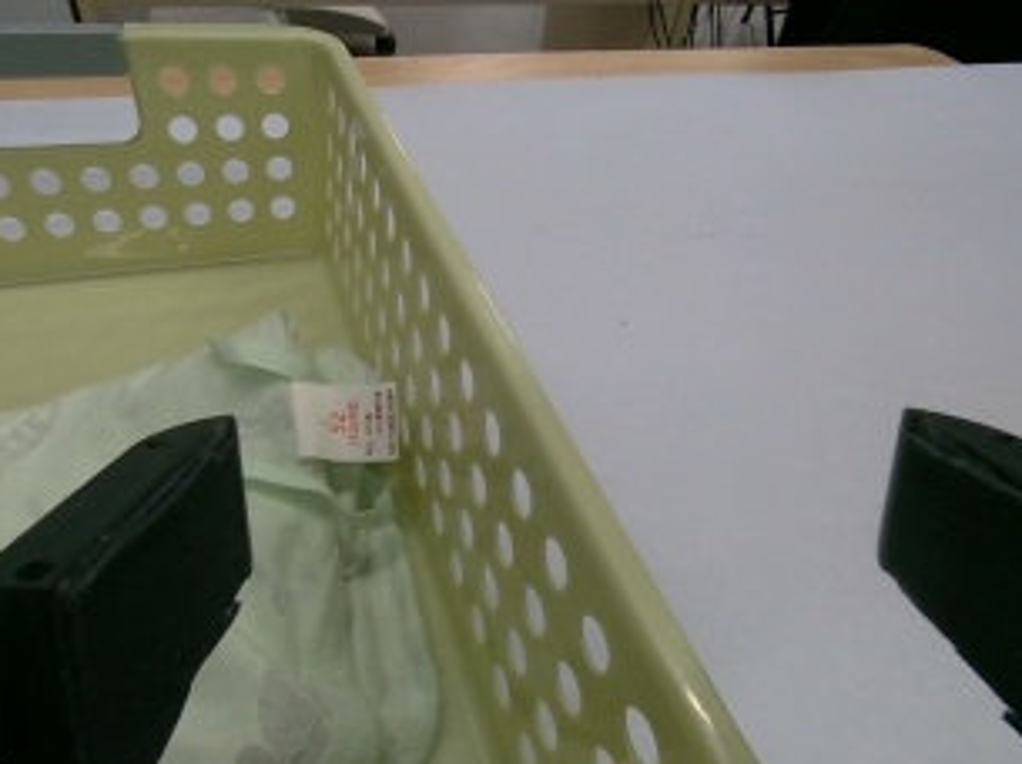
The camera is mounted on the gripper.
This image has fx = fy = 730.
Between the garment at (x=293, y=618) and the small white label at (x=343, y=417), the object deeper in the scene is the small white label.
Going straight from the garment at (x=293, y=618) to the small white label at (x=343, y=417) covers 5 cm.
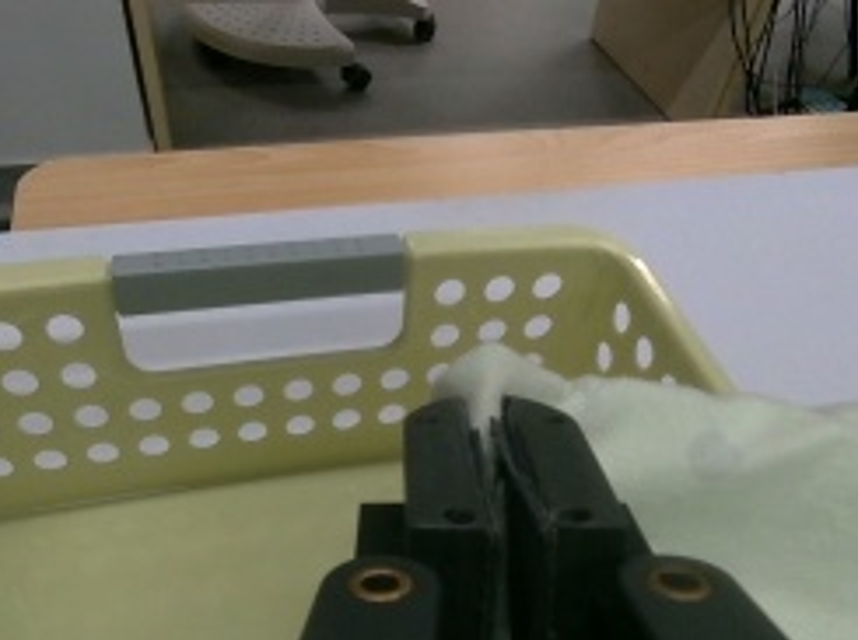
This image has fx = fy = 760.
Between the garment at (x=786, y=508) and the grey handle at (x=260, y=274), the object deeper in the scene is the grey handle.
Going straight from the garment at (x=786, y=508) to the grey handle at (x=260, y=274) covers 15 cm.
